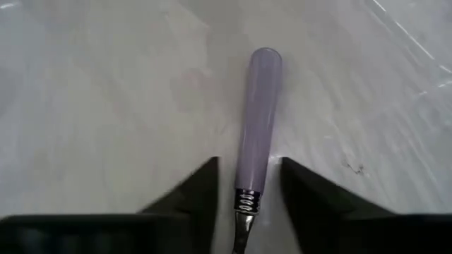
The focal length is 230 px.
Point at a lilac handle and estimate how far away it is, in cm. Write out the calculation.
Pixel: (258, 113)
Edge pixels: (245, 118), (272, 121)
Span in pixels = √((272 − 245)² + (121 − 118)²) = 27 px
True span ≈ 1.2 cm
Depth = focal length × true span / span in pixels = 230 × 1.2 / 27 = 10.2 cm
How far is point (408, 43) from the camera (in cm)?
12.8
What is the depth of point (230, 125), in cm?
10.8
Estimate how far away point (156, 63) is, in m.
0.12
